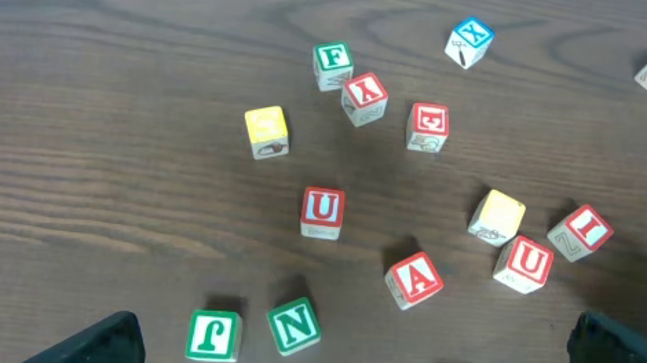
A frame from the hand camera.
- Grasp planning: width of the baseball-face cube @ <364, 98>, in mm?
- About 38 millimetres.
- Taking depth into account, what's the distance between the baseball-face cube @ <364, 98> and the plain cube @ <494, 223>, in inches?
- About 5.8 inches.
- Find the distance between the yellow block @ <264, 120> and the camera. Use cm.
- About 36.1 centimetres.
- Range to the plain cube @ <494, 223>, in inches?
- About 13.6 inches.
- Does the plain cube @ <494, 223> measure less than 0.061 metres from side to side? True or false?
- True.
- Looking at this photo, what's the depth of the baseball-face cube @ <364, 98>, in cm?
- About 38.0 centimetres.
